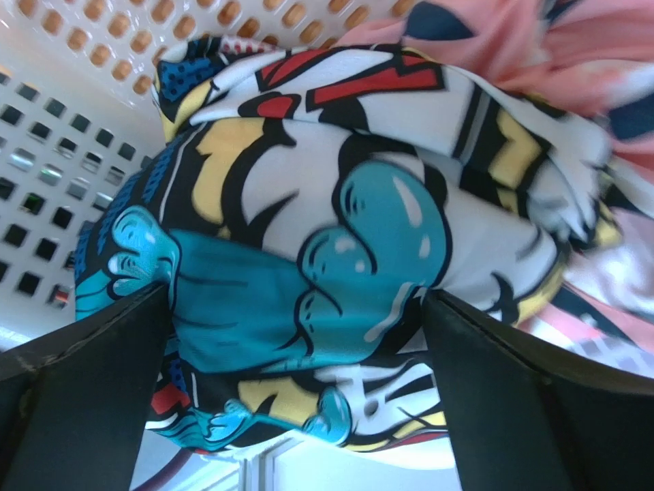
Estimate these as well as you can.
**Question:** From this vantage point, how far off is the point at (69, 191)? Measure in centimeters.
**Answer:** 16.9

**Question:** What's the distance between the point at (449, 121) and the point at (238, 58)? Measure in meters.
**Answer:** 0.073

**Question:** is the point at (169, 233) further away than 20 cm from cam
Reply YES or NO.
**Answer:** NO.

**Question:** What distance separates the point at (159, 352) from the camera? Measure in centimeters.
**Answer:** 13.1

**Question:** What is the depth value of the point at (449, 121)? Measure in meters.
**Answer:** 0.126

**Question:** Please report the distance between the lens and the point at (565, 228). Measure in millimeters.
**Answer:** 148

